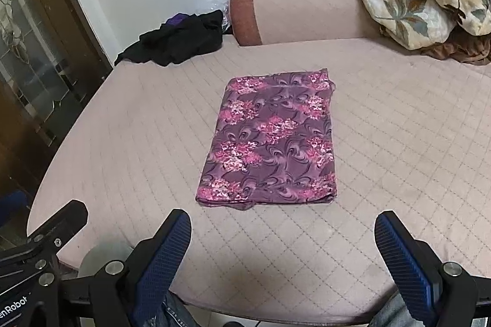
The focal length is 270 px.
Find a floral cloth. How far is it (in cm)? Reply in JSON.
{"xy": [271, 150], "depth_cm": 44.1}
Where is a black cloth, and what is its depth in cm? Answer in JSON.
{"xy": [199, 34], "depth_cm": 76.9}
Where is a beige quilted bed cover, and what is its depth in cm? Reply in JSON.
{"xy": [434, 142], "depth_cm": 43.2}
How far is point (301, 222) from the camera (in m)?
0.380
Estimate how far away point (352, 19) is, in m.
0.715
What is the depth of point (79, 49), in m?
1.005
